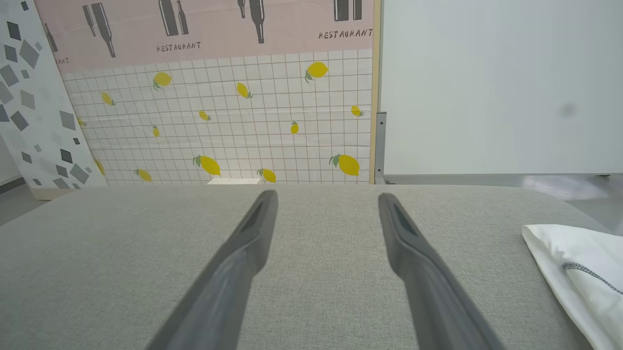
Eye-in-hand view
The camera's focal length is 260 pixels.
1. What distance separates the point at x=204, y=311 from the camera?
Approx. 0.062 meters.
2. What's the distance from my viewpoint to the point at x=51, y=18?
Approx. 0.934 meters.
3. How far is it from the point at x=599, y=142 over to the point at x=143, y=72?
Approx. 1.807 meters.
